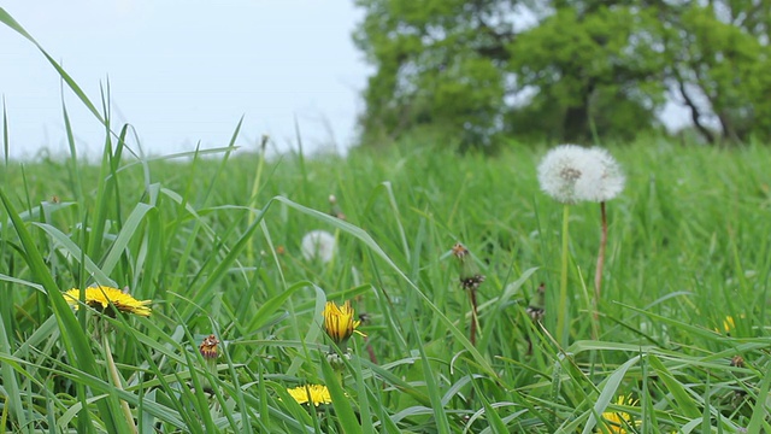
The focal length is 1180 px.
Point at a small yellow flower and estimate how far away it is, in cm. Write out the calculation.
Location: (109, 299)
Endpoints: (64, 293), (151, 309)
Span in the image = sqrt((151 - 64)^2 + (309 - 293)^2) = 88 px
Real span: about 4.6 cm
Depth = focal length * real span / span in the image = 1180 * 4.6 / 88 = 61.7 cm
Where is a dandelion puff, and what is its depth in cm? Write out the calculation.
Location: (564, 171)
Endpoints: (554, 199), (574, 145)
Span in the image = sqrt((574 - 554)^2 + (199 - 145)^2) = 58 px
Real span: about 4.3 cm
Depth = focal length * real span / span in the image = 1180 * 4.3 / 58 = 87.5 cm
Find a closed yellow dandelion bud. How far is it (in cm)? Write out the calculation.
Location: (340, 322)
Endpoints: (334, 301), (343, 350)
Span in the image = sqrt((343 - 334)^2 + (350 - 301)^2) = 50 px
Real span: about 2.5 cm
Depth = focal length * real span / span in the image = 1180 * 2.5 / 50 = 59.0 cm
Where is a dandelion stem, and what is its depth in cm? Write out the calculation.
Location: (563, 285)
Endpoints: (561, 344), (566, 204)
Span in the image = sqrt((566 - 561)^2 + (344 - 204)^2) = 140 px
Real span: about 9.3 cm
Depth = focal length * real span / span in the image = 1180 * 9.3 / 140 = 78.4 cm
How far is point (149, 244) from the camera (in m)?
0.77
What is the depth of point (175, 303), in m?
0.78
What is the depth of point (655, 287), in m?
0.99
